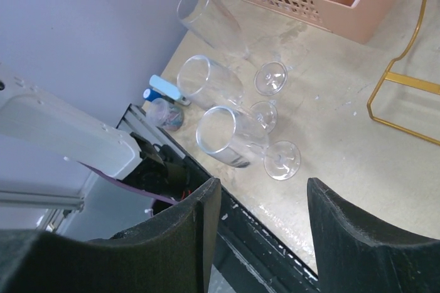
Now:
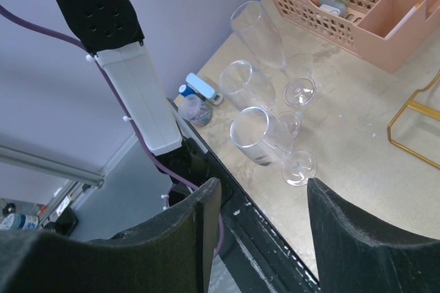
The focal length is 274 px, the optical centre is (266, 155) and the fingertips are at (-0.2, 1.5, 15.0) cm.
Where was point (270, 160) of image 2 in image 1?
[248, 160]
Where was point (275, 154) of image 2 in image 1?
[251, 152]
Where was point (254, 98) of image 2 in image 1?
[220, 94]
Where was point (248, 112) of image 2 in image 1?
[212, 113]
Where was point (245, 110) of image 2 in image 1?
[209, 111]
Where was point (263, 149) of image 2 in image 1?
[237, 149]
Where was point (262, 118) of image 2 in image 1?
[228, 117]
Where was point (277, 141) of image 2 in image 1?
[251, 137]
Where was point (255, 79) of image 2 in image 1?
[216, 74]
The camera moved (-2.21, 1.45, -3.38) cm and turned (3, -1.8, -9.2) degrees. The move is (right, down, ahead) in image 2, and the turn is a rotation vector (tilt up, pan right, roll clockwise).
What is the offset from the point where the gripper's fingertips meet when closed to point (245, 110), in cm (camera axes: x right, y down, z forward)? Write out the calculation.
Same point in image 1: (209, 111)
Lens distortion: small
Corrected for the turn = (209, 111) rotated by (-3, 1.8, 9.2) degrees = (225, 118)
Disparity in x = 225 - 245 = -20 px
Pixels from centre = 225 - 266 = -41 px
Depth = (focal length · move right - pixels from centre · move ahead) / disparity = (274 · (-2.21) - (-41) · (-3.38)) / (-20) = (-605.54 - 138.58) / (-20) = -744.12 / (-20) = 37.2 cm
Right of the camera = (x - centre x) · depth / focal length = (245 - 266) · 37.2 / 274 = -2.9 cm
Down from the camera = (y - centre y) · depth / focal length = (110 - 155) · 37.2 / 274 = -6.1 cm
Offset = (right, down, depth) - fingertips = (-2.9, -6.1, 37.2) - (-0.2, 1.5, 15.0) = (-2.7, -7.6, 22.2) cm
If I closed now, would that point be between the fingertips? no
